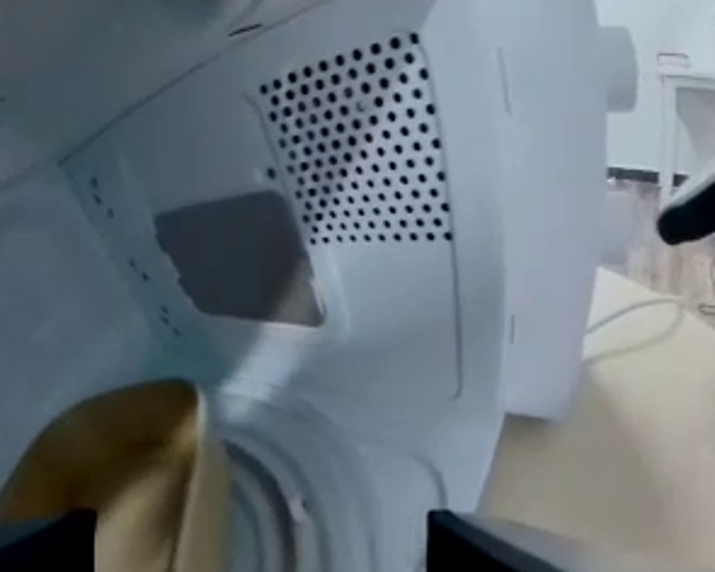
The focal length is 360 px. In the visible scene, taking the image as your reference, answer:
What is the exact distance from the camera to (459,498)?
140mm

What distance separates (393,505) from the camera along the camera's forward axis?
0.462 feet

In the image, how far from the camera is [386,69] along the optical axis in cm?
10.5

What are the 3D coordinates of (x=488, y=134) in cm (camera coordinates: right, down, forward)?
(3.8, -4.3, 10.3)

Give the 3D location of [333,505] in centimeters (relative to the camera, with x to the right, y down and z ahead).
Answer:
(-0.7, 9.5, 14.2)

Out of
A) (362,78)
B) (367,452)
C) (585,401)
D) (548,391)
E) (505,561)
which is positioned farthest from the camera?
(585,401)

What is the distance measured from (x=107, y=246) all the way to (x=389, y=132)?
23.0cm

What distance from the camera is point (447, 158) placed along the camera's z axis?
11.2 cm

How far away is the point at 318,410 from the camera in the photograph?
188 millimetres

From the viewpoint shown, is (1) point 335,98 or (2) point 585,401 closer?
(1) point 335,98

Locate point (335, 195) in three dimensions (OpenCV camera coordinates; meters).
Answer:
(-0.007, -0.034, 0.137)

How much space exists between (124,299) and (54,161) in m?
0.120

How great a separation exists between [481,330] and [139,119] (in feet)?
0.597

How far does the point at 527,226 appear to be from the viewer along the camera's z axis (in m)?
0.151

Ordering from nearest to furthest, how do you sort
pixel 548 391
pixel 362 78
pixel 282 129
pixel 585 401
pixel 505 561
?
pixel 505 561, pixel 362 78, pixel 282 129, pixel 548 391, pixel 585 401

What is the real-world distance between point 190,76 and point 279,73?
0.044 metres

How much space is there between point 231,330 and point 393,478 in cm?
13.1

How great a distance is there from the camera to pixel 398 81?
0.347 ft

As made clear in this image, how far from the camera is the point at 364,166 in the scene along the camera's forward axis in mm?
126

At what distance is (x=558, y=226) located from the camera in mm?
149

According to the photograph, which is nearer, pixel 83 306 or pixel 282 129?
pixel 282 129

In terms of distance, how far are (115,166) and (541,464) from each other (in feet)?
0.993
